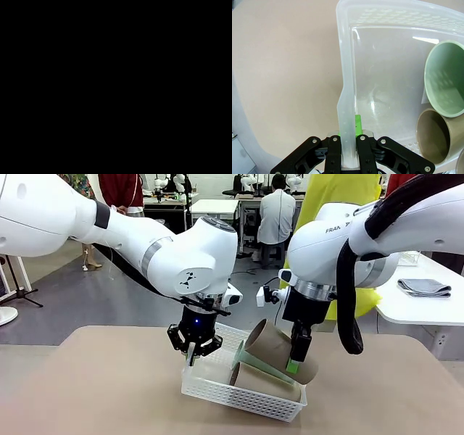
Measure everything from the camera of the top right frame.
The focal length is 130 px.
In the comparison between the point at (242, 46) and the point at (371, 62), the closer to the camera is the point at (371, 62).
The depth of the point at (249, 143) is 0.485 meters.
The point at (353, 39) appears at a camera distance of 0.210 meters.
The distance between the camera and the point at (251, 35) comes out to 0.278 meters.
